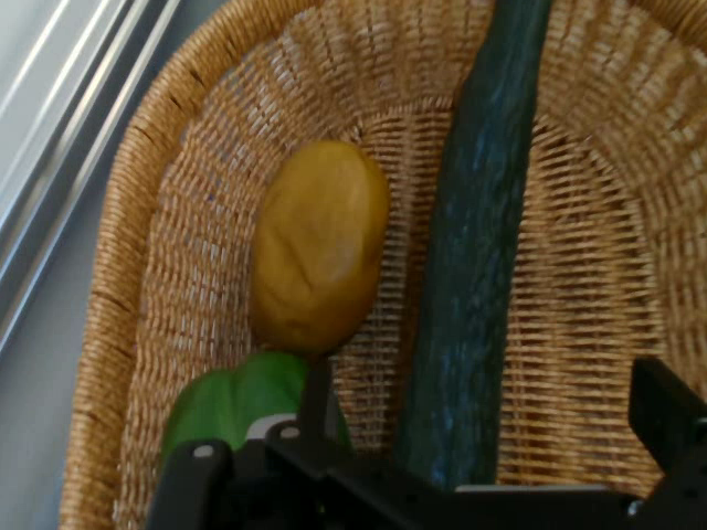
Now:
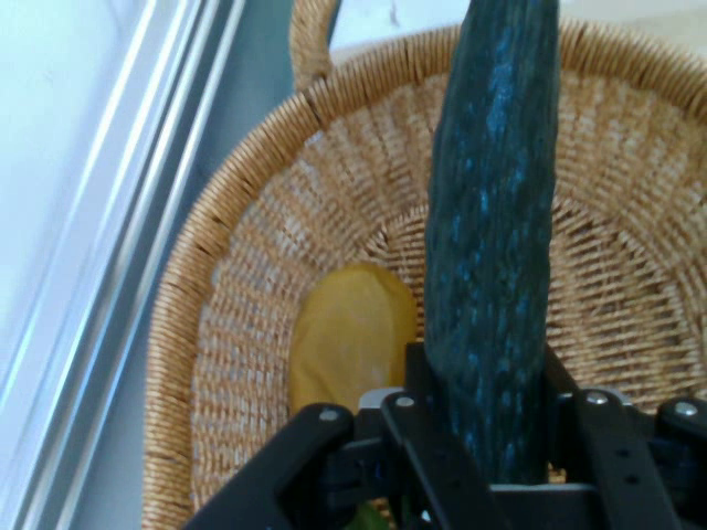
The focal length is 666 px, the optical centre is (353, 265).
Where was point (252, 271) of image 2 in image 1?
[221, 141]
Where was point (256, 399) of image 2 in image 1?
[209, 271]
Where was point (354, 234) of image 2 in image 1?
[328, 125]
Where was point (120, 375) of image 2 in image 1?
[48, 262]
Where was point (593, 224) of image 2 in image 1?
[567, 140]
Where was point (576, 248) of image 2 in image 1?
[548, 161]
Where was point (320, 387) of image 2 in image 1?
[289, 253]
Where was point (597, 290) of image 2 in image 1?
[563, 201]
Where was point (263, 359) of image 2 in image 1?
[220, 233]
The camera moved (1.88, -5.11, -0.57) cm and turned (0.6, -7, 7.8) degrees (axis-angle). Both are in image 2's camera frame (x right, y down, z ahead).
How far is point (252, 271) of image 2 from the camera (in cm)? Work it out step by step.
In image 1: (221, 141)
Lens distortion: small
Corrected for the turn = (221, 141) rotated by (-0.6, 7, -7.8) degrees = (289, 164)
Parallax in y = 164 − 271 = -107 px
Pixels from centre = 164 − 265 = -101 px
Depth = (focal length × move down − pixels from centre × move ahead) ÷ parallax = (666 × (-5.11) − (-101) × (-0.57)) ÷ (-107) = (-3403.26 − 57.57) ÷ (-107) = -3460.83 ÷ (-107) = 32.3 cm
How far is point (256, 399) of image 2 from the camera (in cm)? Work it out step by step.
In image 1: (209, 271)
Lens distortion: small
Corrected for the turn = (209, 271) rotated by (-0.6, 7, -7.8) degrees = (295, 291)
Parallax in y = 291 − 399 = -108 px
Pixels from centre = 291 − 265 = 26 px
Depth = (focal length × move down − pixels from centre × move ahead) ÷ parallax = (666 × (-5.11) − 26 × (-0.57)) ÷ (-108) = (-3403.26 − (-14.82)) ÷ (-108) = -3388.44 ÷ (-108) = 31.4 cm
